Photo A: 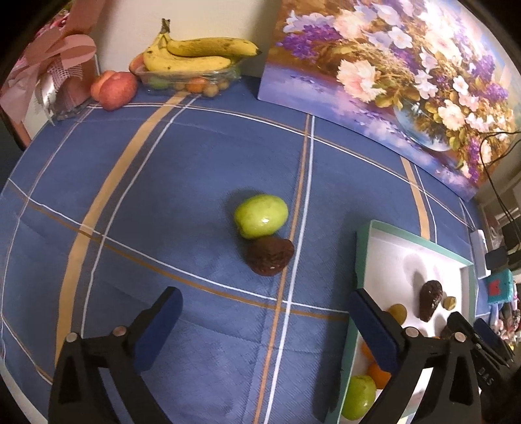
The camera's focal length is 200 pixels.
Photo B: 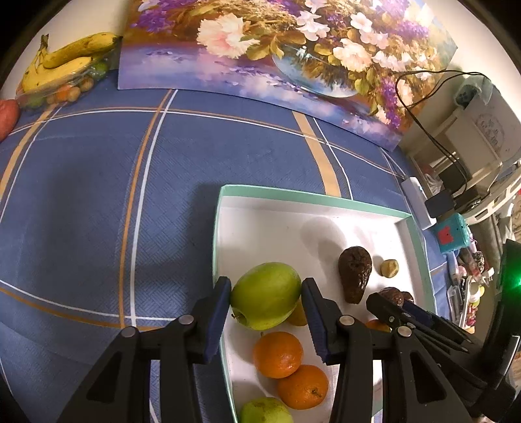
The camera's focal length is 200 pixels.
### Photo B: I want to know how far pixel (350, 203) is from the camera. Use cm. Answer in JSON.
{"result_cm": 20.3}

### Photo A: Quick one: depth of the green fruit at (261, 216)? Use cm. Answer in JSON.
{"result_cm": 17.0}

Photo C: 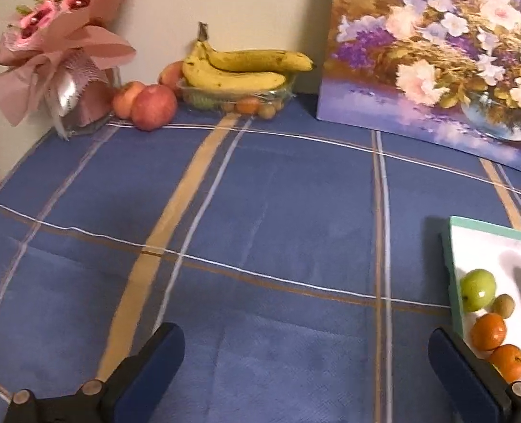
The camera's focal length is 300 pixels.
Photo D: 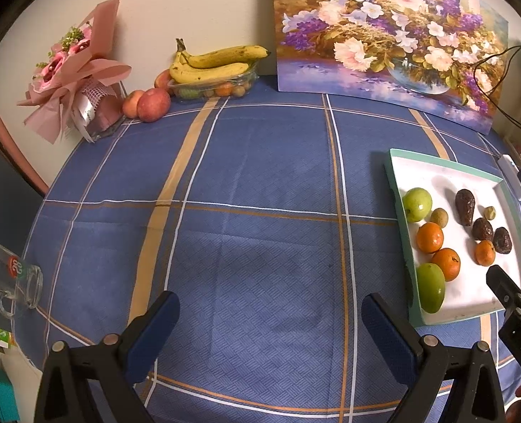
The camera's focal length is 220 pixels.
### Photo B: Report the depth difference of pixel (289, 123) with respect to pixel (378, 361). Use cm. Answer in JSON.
{"result_cm": 10.5}

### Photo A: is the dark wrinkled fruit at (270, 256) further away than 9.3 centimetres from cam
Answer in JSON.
{"result": true}

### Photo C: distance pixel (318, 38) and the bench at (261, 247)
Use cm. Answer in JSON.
{"result_cm": 38.0}

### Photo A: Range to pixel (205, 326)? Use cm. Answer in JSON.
{"result_cm": 15.4}

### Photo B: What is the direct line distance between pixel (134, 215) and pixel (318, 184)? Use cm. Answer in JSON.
{"result_cm": 19.4}

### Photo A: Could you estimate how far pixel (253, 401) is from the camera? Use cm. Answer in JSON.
{"result_cm": 13.3}

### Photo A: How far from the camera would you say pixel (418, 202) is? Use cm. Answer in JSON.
{"result_cm": 25.8}

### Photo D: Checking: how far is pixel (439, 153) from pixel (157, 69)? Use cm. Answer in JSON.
{"result_cm": 65.1}

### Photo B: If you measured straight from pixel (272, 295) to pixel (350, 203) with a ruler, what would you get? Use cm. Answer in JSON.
{"result_cm": 14.8}

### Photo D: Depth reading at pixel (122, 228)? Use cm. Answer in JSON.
{"result_cm": 26.1}

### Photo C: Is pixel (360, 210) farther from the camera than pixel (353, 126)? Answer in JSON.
{"result": false}

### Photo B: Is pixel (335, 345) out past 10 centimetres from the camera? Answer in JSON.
{"result": false}

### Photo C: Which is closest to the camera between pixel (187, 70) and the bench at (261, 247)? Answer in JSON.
{"result": "bench at (261, 247)"}

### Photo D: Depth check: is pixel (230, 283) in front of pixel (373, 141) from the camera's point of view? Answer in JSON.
{"result": true}

